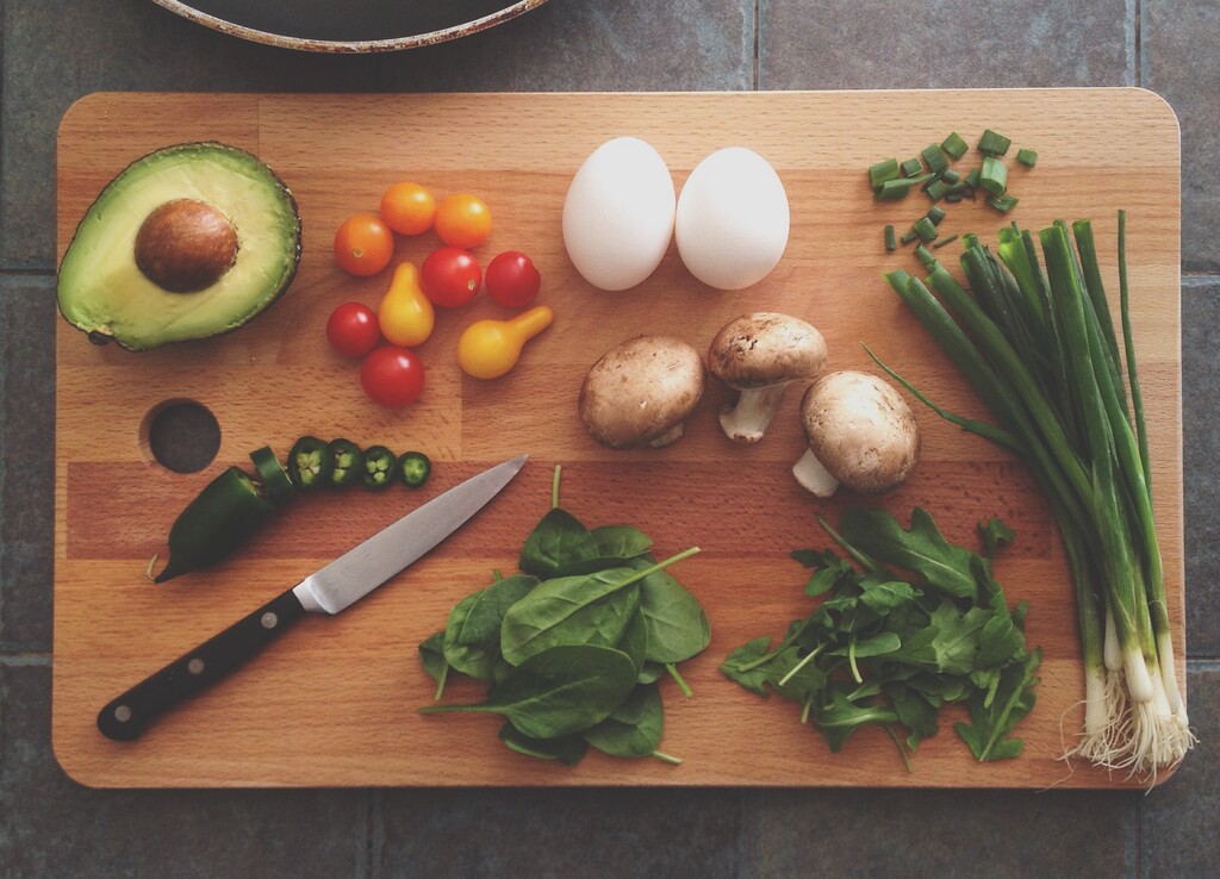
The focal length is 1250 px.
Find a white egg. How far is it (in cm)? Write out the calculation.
Pixel: (618, 213)
Edge pixels: (607, 290), (632, 138)
Size in the image = sqrt((632 - 607)^2 + (290 - 138)^2) = 154 px
Actual size ≈ 5.7 cm
Depth = focal length * actual size / size in the image = 1250 * 5.7 / 154 = 46.3 cm
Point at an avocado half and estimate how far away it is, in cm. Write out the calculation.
Pixel: (181, 249)
Edge pixels: (61, 310), (291, 193)
Size in the image = sqrt((291 - 61)^2 + (310 - 193)^2) = 258 px
Actual size ≈ 9.5 cm
Depth = focal length * actual size / size in the image = 1250 * 9.5 / 258 = 46.0 cm
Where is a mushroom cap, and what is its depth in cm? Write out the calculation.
Pixel: (641, 391)
Edge pixels: (586, 426), (698, 353)
Size in the image = sqrt((698 - 586)^2 + (426 - 353)^2) = 134 px
Actual size ≈ 5.1 cm
Depth = focal length * actual size / size in the image = 1250 * 5.1 / 134 = 47.6 cm
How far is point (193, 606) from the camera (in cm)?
50.4
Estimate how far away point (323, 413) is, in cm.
50.4
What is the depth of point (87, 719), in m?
0.50
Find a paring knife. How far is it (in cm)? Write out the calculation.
Pixel: (303, 602)
Edge pixels: (101, 729), (522, 466)
Size in the image = sqrt((522 - 101)^2 + (729 - 466)^2) = 496 px
Actual size ≈ 19.6 cm
Depth = focal length * actual size / size in the image = 1250 * 19.6 / 496 = 49.4 cm
